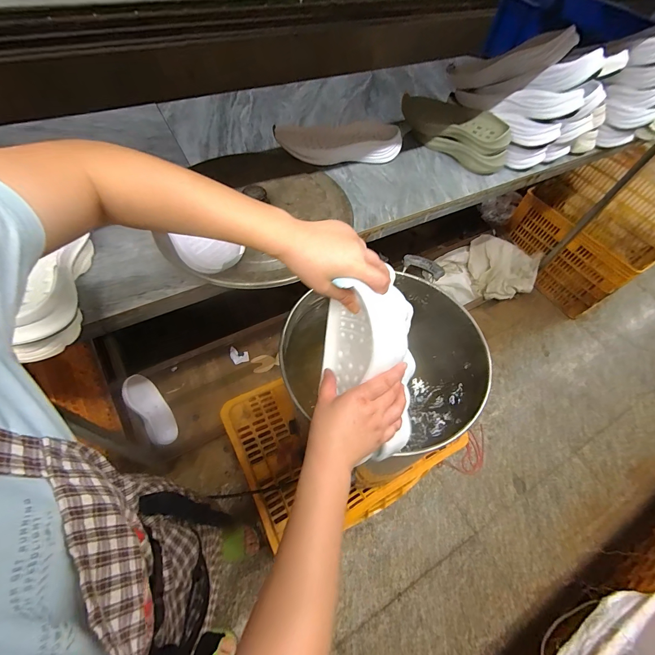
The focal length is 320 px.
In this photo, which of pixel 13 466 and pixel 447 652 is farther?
pixel 447 652

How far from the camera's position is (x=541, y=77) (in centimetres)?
70.0

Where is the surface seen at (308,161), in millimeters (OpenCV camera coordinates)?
(-46, -392, 756)

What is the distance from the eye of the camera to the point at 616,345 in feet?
5.573

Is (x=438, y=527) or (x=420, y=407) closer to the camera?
(x=420, y=407)

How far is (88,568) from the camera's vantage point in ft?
0.649

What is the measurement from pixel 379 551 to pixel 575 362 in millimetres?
1351

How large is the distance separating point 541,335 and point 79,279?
1956 mm

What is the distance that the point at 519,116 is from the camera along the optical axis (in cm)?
74.3

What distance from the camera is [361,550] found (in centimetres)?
115.7

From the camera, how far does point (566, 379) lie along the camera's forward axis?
1592mm

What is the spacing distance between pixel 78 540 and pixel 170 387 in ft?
4.389

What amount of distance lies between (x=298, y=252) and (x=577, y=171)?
176.2 cm

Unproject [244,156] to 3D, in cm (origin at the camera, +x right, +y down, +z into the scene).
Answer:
(-19.3, -40.0, 74.7)

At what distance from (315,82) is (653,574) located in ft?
5.552

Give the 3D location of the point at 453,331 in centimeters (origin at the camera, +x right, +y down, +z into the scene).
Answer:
(27.0, 0.8, 68.5)

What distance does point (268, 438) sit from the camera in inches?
37.77

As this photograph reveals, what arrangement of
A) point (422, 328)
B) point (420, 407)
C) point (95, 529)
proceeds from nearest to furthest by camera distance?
1. point (95, 529)
2. point (420, 407)
3. point (422, 328)

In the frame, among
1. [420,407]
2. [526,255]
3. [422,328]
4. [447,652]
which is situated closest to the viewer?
[420,407]

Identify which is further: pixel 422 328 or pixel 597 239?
pixel 597 239

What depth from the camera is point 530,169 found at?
0.820 meters

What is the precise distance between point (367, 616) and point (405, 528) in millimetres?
295

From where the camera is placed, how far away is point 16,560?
0.573 feet
